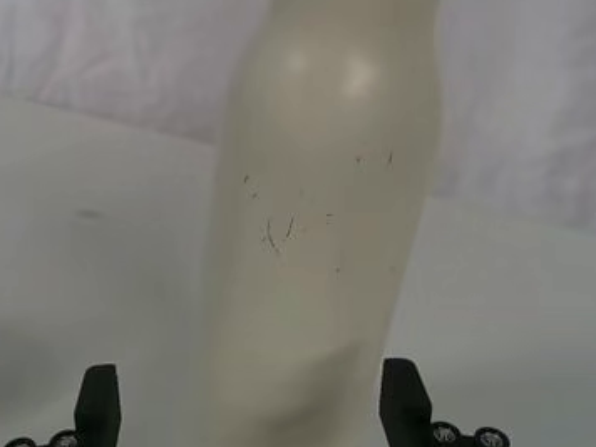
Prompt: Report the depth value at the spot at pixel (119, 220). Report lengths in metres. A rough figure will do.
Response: 0.44

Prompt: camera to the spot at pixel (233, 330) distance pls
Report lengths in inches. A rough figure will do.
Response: 9

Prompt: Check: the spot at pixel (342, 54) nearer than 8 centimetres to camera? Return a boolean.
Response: False

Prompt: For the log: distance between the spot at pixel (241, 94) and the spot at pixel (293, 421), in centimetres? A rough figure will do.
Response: 11

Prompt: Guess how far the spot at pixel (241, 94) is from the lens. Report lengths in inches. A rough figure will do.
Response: 8

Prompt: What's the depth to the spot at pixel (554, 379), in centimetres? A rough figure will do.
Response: 37

